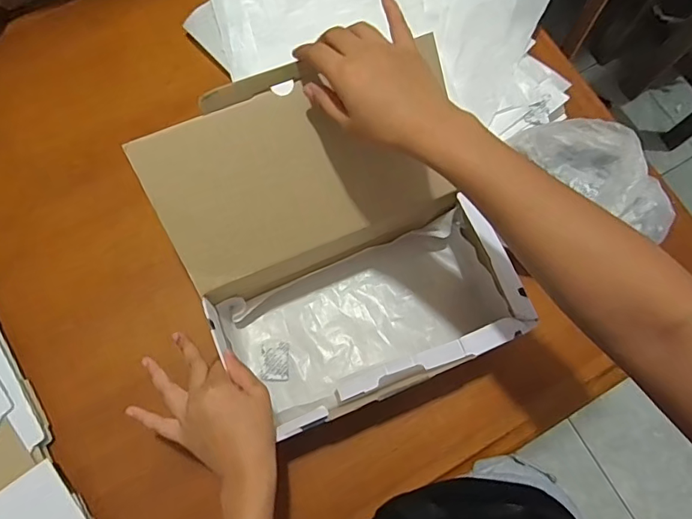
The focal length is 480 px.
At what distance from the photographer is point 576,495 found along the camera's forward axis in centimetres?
114.5

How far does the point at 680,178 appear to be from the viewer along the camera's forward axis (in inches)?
50.31

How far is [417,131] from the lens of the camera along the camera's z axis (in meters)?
0.32

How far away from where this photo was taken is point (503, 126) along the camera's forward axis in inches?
21.98

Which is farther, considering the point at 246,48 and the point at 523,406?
the point at 246,48

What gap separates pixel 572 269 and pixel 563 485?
107.4cm

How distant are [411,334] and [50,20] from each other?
61.4 cm

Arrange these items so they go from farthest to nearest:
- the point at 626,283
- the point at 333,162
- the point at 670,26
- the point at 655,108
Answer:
1. the point at 655,108
2. the point at 670,26
3. the point at 333,162
4. the point at 626,283

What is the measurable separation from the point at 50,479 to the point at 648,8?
1.55 metres

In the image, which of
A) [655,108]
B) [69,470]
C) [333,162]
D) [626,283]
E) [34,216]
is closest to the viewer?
[626,283]

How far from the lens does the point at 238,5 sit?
59.6cm

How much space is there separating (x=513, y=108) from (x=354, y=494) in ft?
1.52

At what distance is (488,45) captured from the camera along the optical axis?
585mm

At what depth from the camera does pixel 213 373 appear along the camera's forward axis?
418 mm

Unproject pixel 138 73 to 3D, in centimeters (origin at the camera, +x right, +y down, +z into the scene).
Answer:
(-26.5, -23.7, 61.0)

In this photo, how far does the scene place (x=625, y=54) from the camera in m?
1.35

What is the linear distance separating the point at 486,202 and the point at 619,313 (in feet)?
0.35

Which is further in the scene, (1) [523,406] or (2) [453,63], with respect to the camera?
(2) [453,63]

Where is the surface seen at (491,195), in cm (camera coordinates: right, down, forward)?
(9.6, -4.3, 31.5)

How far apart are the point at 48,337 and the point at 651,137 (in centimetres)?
161.8

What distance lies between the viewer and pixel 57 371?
52.7 centimetres

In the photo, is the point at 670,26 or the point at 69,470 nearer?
the point at 69,470

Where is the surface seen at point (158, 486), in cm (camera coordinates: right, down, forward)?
(-20.2, 24.3, 51.3)
